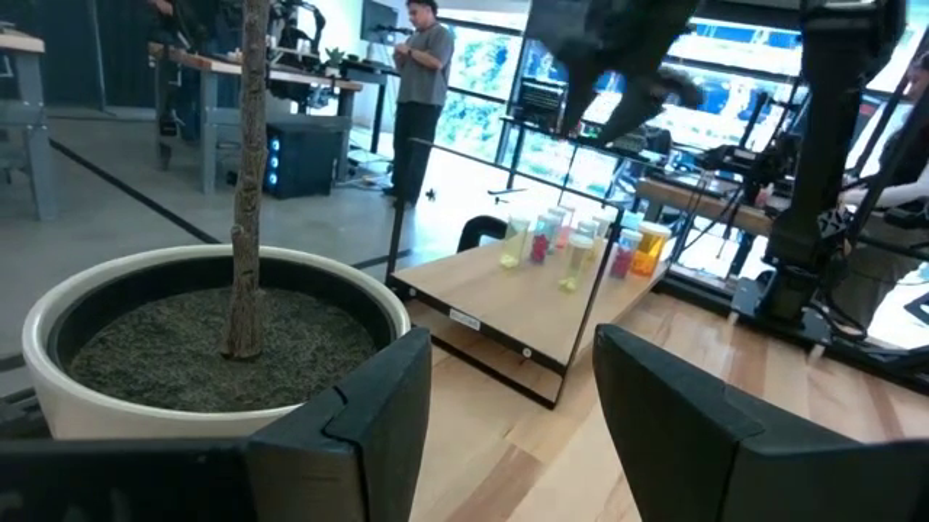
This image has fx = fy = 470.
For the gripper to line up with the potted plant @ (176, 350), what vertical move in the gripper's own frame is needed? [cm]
3.7 centimetres down

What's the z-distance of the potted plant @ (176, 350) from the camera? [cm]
18.0 centimetres

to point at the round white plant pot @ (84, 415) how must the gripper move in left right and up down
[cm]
11.8 centimetres left, 2.9 centimetres down

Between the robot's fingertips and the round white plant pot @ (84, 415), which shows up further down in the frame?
the round white plant pot @ (84, 415)

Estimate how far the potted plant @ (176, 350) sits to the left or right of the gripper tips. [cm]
12.3 centimetres left

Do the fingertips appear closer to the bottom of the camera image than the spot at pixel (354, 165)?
yes

